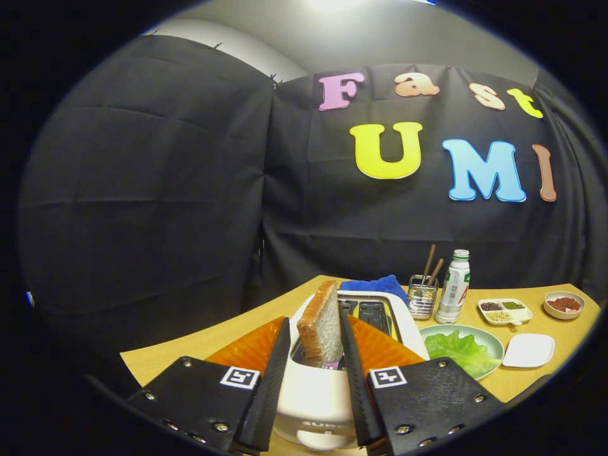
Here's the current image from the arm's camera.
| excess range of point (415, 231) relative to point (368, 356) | 63 cm |
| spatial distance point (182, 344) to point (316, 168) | 90 cm |
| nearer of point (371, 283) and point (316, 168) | Point (371, 283) |
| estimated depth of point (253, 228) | 102 cm |
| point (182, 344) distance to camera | 31 cm |
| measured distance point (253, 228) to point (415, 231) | 75 cm |
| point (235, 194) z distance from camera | 92 cm |
